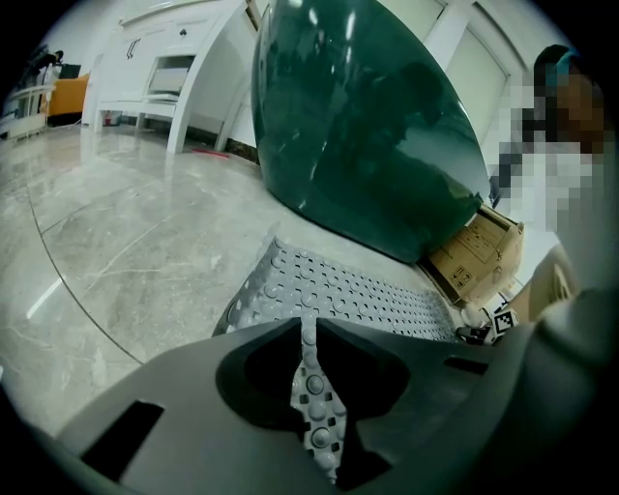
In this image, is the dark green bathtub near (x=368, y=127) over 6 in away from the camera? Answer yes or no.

yes

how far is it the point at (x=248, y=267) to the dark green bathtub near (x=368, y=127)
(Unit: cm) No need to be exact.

37

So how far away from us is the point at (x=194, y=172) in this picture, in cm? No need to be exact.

37

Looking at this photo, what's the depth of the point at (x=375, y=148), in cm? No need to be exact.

29

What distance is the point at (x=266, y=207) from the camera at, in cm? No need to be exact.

40

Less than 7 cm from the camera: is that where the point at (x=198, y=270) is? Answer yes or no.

no

